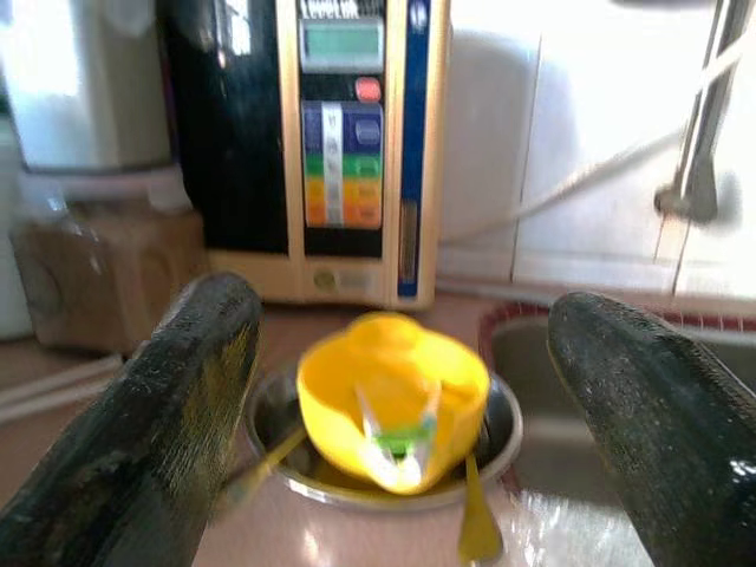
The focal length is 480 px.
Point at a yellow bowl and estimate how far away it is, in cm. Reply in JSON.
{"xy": [403, 365], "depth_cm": 32.5}
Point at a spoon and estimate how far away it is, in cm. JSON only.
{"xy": [481, 543], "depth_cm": 17.2}
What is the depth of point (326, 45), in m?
0.380
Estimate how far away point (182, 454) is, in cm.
6.4
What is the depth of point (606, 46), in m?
0.508
